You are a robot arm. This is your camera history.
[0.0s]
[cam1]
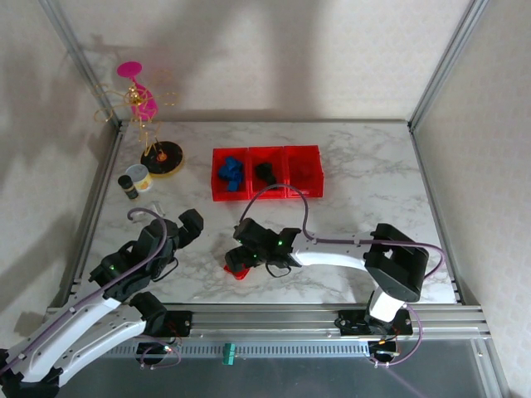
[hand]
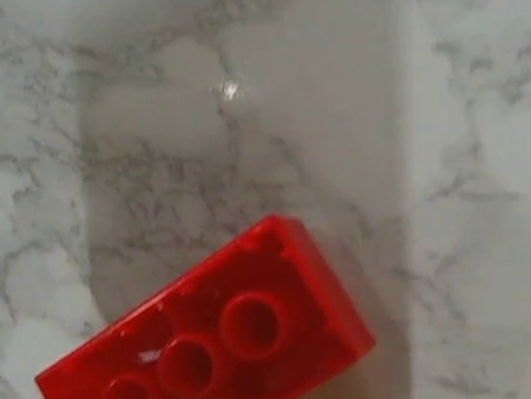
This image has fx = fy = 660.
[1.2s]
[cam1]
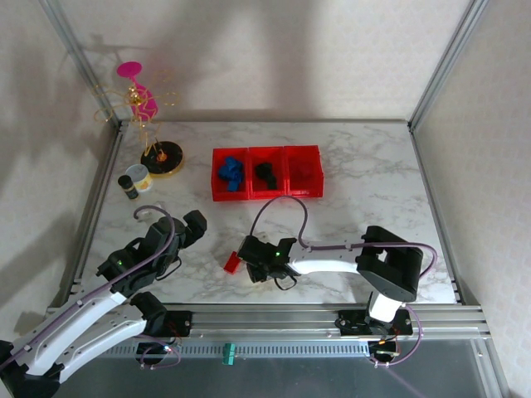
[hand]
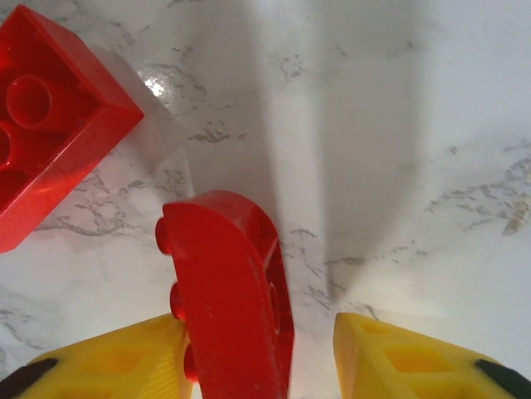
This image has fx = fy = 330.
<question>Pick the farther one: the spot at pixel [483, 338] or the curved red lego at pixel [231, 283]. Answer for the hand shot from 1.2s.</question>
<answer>spot at pixel [483, 338]</answer>
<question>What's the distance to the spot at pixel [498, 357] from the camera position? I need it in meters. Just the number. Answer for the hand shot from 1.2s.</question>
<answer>0.093</answer>
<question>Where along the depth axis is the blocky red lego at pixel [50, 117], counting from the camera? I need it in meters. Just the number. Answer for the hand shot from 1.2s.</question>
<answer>0.080</answer>
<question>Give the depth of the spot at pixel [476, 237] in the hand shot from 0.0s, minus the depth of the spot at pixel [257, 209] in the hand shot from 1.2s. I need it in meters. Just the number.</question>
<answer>0.042</answer>
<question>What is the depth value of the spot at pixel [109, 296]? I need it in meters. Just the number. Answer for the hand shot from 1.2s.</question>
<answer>0.108</answer>
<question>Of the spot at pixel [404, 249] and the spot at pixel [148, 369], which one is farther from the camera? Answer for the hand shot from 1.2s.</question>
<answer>spot at pixel [404, 249]</answer>
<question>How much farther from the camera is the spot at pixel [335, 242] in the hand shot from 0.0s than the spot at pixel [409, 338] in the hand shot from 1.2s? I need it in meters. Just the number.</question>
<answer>0.071</answer>
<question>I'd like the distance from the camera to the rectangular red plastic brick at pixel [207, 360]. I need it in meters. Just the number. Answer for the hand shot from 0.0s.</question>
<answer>0.134</answer>
